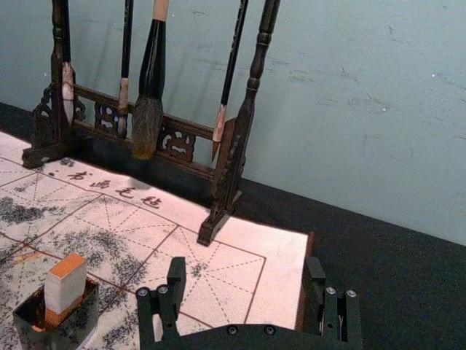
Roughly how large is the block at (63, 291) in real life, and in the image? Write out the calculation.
Actual size ≈ 4.2 cm
Edges: (57, 326), (70, 254)
Size in the image = sqrt((70 - 57)^2 + (326 - 254)^2) = 73 px
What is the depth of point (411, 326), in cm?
25.2
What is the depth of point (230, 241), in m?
0.308
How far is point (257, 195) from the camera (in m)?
0.408
